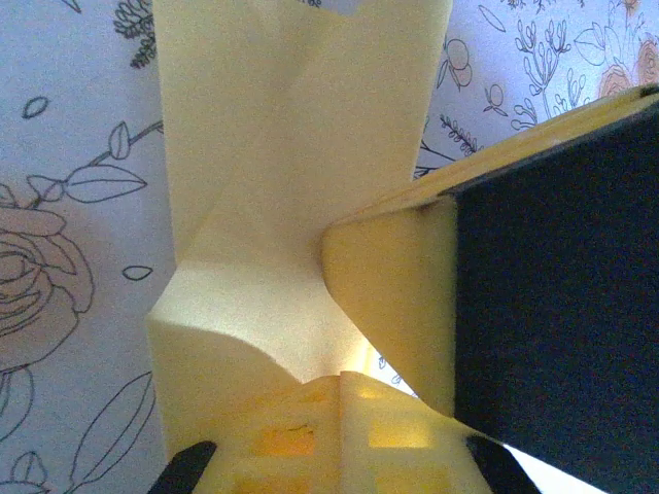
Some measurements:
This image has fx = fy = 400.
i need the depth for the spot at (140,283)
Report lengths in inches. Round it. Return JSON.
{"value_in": 3}
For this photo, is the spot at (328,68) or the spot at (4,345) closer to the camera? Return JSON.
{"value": "spot at (4,345)"}
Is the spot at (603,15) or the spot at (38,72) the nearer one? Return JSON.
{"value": "spot at (38,72)"}
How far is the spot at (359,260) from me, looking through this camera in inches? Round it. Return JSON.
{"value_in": 3}
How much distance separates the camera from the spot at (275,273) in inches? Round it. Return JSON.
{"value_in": 3}
